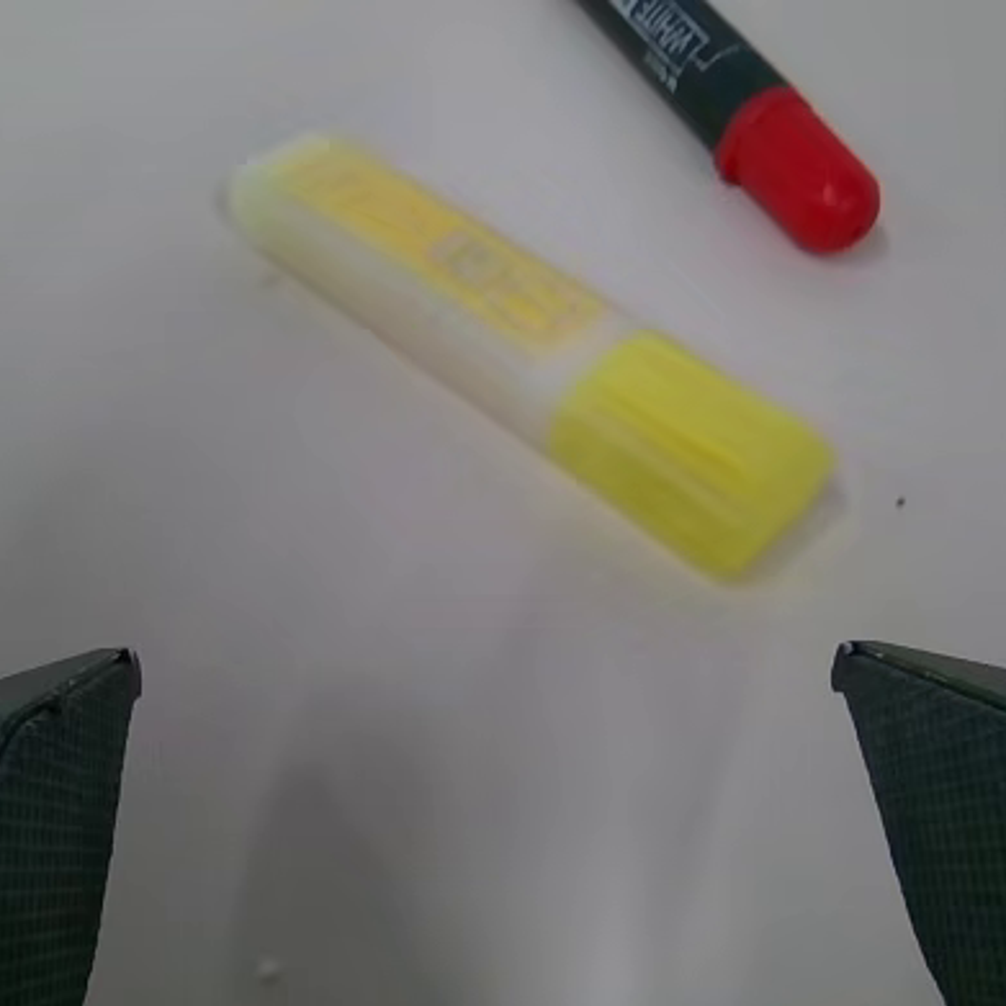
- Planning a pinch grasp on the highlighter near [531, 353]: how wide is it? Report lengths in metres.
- 0.03 metres.
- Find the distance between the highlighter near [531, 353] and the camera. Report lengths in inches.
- 6 inches.
